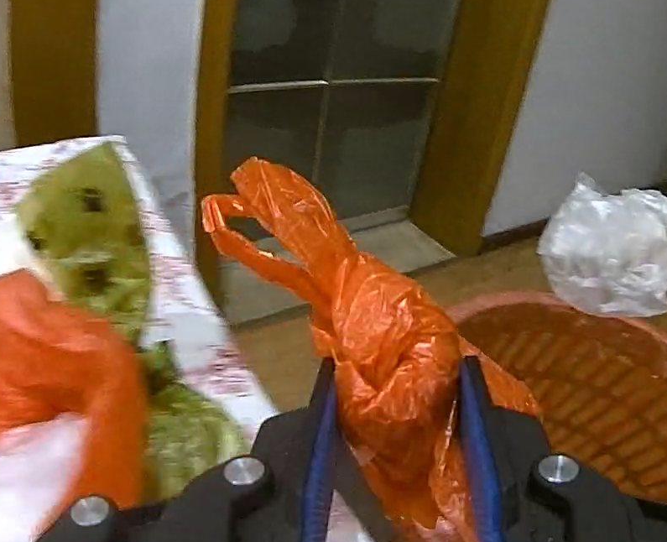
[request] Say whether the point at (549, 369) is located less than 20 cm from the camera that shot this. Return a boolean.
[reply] false
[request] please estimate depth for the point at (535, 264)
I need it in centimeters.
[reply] Approximately 183.8 cm.
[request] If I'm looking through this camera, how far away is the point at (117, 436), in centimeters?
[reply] Somewhere near 15.1 cm.
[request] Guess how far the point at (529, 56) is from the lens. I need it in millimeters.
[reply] That's 1375 mm.
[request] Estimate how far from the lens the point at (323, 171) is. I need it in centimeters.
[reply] Roughly 161.4 cm from the viewpoint.
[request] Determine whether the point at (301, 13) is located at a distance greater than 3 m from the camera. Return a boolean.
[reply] false
